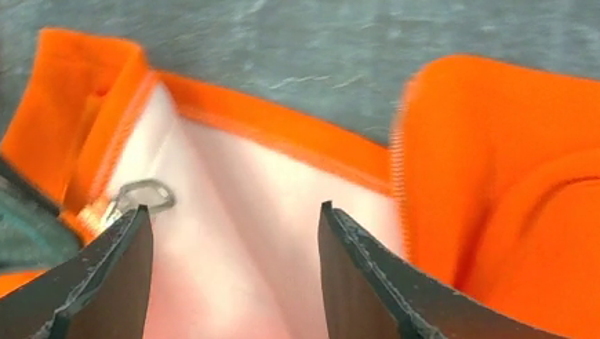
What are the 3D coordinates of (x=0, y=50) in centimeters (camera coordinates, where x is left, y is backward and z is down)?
(19.9, -37.6, -7.9)

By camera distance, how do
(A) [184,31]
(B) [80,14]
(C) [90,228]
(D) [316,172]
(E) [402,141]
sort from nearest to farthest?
(C) [90,228], (E) [402,141], (D) [316,172], (A) [184,31], (B) [80,14]

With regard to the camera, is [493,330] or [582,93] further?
[582,93]

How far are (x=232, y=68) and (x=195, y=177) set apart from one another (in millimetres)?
76

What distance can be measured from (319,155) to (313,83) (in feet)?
0.132

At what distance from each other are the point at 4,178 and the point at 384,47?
0.604 ft

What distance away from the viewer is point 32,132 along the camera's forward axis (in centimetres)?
33.4

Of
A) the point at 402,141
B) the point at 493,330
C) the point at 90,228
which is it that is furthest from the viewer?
the point at 402,141

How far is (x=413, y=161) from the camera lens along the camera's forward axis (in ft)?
0.831

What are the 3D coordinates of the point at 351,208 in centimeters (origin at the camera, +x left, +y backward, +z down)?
(-2.3, -27.8, 1.8)

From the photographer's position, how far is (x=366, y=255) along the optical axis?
111 millimetres

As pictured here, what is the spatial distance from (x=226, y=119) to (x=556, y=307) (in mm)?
170

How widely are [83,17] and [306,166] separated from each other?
18.2 cm

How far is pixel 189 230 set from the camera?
0.261m

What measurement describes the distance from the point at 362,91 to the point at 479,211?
8.1 cm

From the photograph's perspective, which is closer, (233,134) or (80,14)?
(233,134)

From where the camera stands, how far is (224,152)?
12.04 inches

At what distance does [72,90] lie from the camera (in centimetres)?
33.7

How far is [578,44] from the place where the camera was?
0.885 feet

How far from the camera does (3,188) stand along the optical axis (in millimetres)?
222

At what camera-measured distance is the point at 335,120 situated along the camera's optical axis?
294 millimetres

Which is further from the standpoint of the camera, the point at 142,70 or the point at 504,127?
the point at 142,70

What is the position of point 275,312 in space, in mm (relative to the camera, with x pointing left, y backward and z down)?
(11, -261, 62)
